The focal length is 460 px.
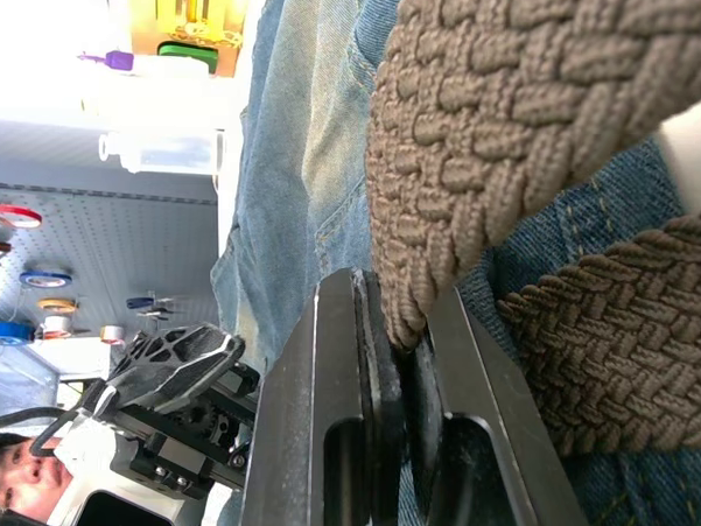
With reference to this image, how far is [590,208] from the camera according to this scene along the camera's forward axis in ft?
0.29

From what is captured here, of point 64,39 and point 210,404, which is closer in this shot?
point 210,404

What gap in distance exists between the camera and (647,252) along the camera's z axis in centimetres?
7.7

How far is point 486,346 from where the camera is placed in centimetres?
6.8

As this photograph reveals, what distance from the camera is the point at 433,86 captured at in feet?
0.21

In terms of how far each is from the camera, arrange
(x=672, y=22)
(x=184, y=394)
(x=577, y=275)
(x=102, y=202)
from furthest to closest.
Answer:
1. (x=102, y=202)
2. (x=184, y=394)
3. (x=577, y=275)
4. (x=672, y=22)

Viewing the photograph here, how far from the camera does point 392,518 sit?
0.213ft

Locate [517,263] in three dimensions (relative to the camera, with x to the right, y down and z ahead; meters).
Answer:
(0.036, 0.000, 0.098)

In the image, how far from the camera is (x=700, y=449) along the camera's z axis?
0.229 ft

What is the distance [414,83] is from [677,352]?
0.06 meters

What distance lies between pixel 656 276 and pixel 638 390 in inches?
0.76

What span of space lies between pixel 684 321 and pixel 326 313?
2.28 inches

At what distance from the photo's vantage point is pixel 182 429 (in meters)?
0.19

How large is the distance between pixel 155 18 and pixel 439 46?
1.937 ft

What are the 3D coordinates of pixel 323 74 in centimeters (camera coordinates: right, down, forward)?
(-1.4, -9.6, 23.1)

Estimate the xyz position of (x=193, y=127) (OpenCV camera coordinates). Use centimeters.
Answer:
(-20.4, -17.5, 59.2)

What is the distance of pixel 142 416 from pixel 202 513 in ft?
0.18

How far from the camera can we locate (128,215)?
96.4 cm

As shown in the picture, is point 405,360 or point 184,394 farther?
point 184,394

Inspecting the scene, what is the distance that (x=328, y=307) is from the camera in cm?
7.3

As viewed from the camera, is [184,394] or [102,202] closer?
[184,394]

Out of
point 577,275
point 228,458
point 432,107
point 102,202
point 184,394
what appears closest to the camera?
point 432,107
